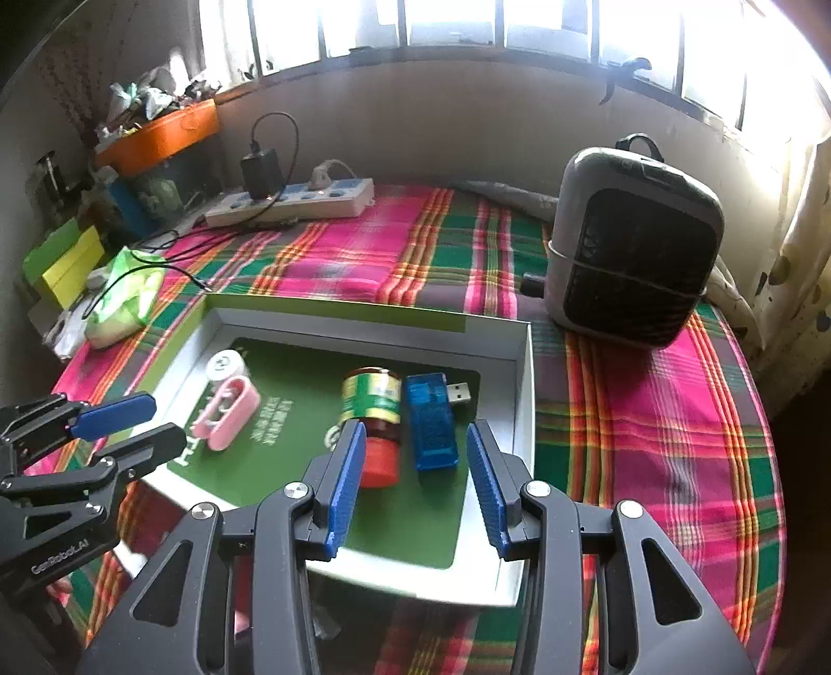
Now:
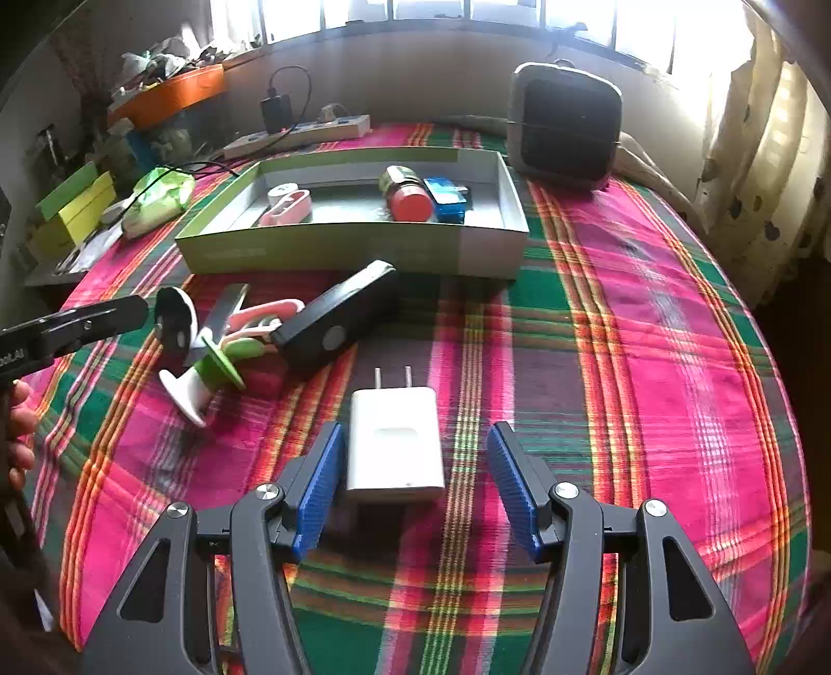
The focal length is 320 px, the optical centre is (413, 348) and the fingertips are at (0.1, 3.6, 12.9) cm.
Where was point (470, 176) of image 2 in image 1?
[481, 351]
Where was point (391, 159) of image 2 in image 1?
[372, 322]
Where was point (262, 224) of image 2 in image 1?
[196, 428]
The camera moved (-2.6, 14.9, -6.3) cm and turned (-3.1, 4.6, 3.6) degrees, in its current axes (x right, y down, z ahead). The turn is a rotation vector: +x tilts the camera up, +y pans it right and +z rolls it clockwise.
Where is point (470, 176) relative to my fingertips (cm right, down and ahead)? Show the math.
Same point in image 1: (481, 351)
Lens distortion: too large to triangulate
Depth: about 26.5 cm
Right of the camera: about 5.3 cm
Down from the camera: about -16.1 cm
Offset = (right, down, depth) - fingertips = (5.3, -16.1, 26.5) - (0.1, 3.6, 12.9) = (5.2, -19.7, 13.6) cm
Between the fingers? no
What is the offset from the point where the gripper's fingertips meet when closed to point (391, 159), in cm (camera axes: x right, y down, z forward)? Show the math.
Same point in image 1: (372, 322)
Lens distortion: too large to triangulate
Depth: about 25.9 cm
Right of the camera: about -2.0 cm
Down from the camera: about -17.6 cm
Offset = (right, down, depth) - fingertips = (-2.0, -17.6, 25.9) - (0.1, 3.6, 12.9) = (-2.1, -21.2, 13.0) cm
Between the fingers? no
